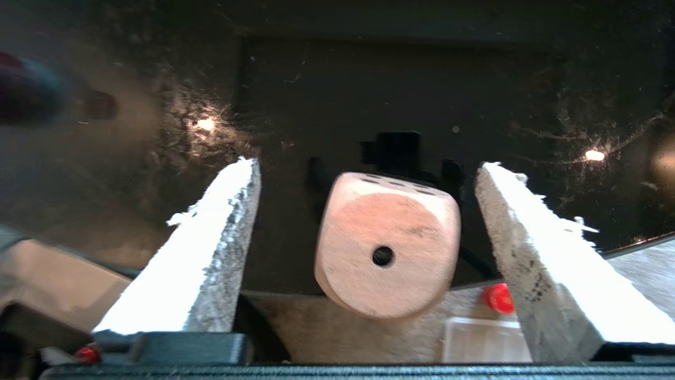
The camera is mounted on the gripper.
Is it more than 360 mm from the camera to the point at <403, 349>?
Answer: yes
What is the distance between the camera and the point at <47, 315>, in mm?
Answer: The camera is 430 mm from the point at <47, 315>.
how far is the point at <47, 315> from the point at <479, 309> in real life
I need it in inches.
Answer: Around 26 in.
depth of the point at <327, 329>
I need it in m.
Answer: Roughly 0.66 m from the viewpoint.
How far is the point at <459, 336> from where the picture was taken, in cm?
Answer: The point at <459, 336> sits about 61 cm away.
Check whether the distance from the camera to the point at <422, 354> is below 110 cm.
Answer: yes
